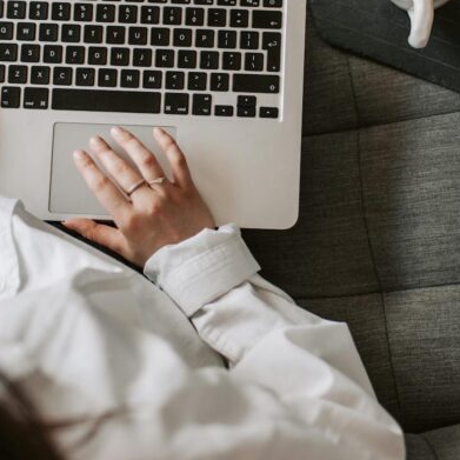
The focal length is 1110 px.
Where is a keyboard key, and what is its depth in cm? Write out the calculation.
Location: (106, 100)
Endpoints: (52, 99), (159, 102)
Span in pixels = sqrt((159 - 52)^2 + (102 - 99)^2) = 107 px
Actual span ≈ 9.0 cm
Distance from the camera = focal length * actual span / span in pixels = 1110 * 9.0 / 107 = 93.4 cm
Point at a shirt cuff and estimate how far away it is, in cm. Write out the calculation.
Location: (201, 267)
Endpoints: (154, 282), (250, 252)
Span in pixels = sqrt((250 - 154)^2 + (282 - 252)^2) = 101 px
Actual span ≈ 8.0 cm
Distance from the camera = focal length * actual span / span in pixels = 1110 * 8.0 / 101 = 87.9 cm
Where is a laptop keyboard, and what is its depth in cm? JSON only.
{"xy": [119, 50], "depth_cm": 92.7}
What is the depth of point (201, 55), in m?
0.926
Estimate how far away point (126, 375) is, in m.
0.755
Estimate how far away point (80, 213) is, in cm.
93.0
